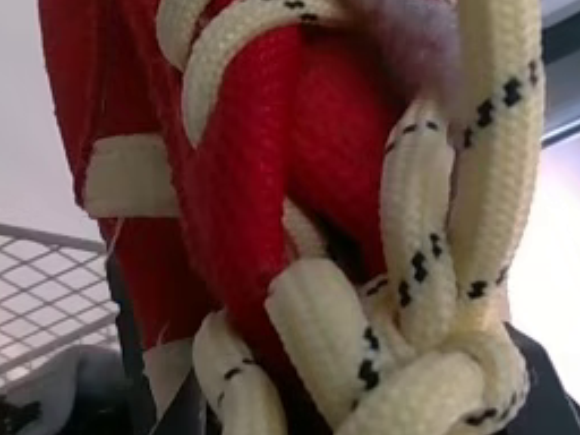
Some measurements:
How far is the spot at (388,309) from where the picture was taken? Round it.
0.06 meters.

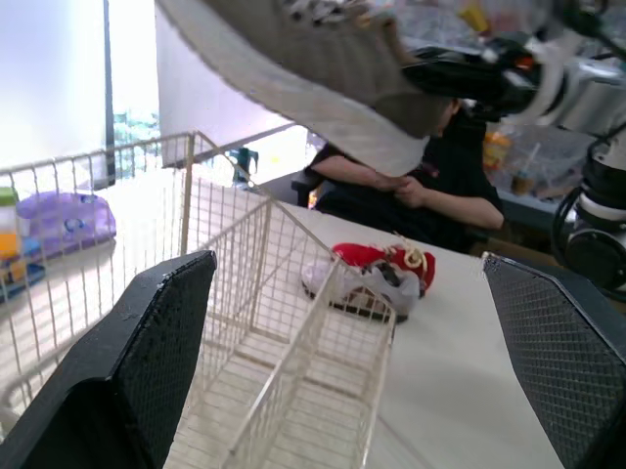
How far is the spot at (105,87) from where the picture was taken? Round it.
1.00 meters.

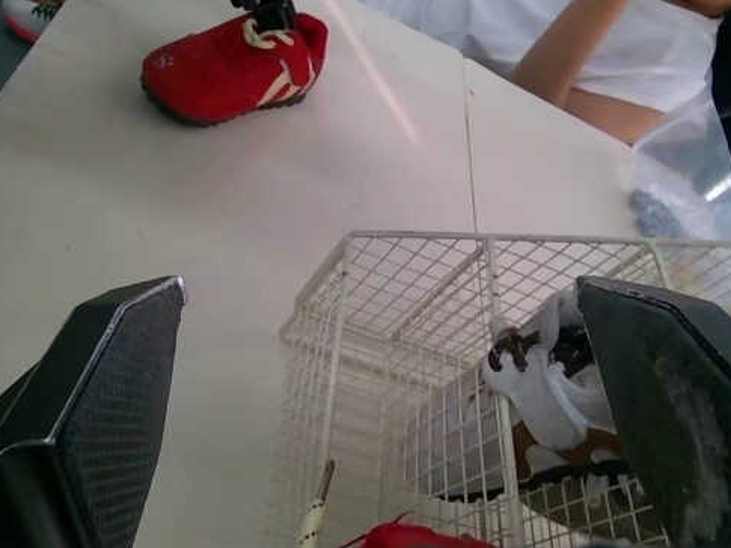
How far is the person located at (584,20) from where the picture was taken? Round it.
0.78 meters.

